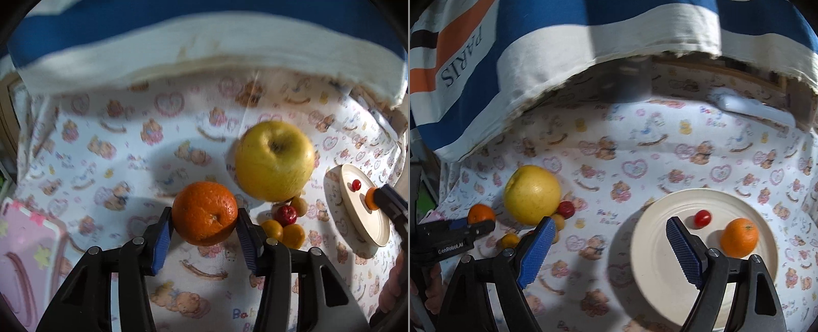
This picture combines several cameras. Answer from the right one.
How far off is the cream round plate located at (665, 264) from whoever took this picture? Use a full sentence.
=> Measured from the camera, the cream round plate located at (665, 264) is 15.3 centimetres away.
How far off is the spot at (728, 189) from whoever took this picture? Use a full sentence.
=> Measured from the camera, the spot at (728, 189) is 21.7 centimetres away.
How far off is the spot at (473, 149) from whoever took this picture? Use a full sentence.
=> Measured from the camera, the spot at (473, 149) is 18.4 centimetres away.
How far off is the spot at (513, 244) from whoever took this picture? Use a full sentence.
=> Measured from the camera, the spot at (513, 244) is 16.3 centimetres away.
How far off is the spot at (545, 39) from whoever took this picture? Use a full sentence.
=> Measured from the camera, the spot at (545, 39) is 8.1 centimetres away.
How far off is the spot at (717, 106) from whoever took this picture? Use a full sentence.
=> Measured from the camera, the spot at (717, 106) is 17.1 centimetres away.
